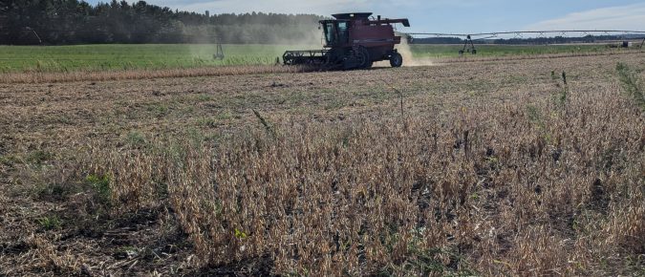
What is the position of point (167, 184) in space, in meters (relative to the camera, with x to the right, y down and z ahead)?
(-1.46, 0.44, 5.98)

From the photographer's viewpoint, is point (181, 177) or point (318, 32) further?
point (318, 32)

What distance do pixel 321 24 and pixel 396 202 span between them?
2457 centimetres

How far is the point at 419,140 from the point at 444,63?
2943 cm

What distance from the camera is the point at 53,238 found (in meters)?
5.05

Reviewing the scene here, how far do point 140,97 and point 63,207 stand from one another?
961 centimetres

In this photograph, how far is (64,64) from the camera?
30.1 metres

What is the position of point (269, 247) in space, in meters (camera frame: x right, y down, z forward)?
(-0.39, 0.81, 4.69)

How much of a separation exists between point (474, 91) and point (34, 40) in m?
47.7

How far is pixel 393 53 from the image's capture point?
31.2m

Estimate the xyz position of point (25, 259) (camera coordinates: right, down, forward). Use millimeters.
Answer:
(-2146, 873, 4598)

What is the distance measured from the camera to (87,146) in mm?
8492

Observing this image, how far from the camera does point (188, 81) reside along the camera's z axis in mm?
20531

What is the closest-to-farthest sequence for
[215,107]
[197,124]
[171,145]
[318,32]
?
[171,145] → [197,124] → [215,107] → [318,32]

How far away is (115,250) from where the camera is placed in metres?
4.82

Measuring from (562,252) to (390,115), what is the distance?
23.7 ft

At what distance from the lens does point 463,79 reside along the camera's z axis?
20.1 metres

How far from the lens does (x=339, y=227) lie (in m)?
4.96

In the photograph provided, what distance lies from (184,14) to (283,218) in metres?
76.3

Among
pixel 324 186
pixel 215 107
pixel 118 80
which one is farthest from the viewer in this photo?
pixel 118 80

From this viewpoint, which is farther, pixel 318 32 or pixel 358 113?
pixel 318 32

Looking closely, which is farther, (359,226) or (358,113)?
(358,113)

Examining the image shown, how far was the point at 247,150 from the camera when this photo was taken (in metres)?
7.58
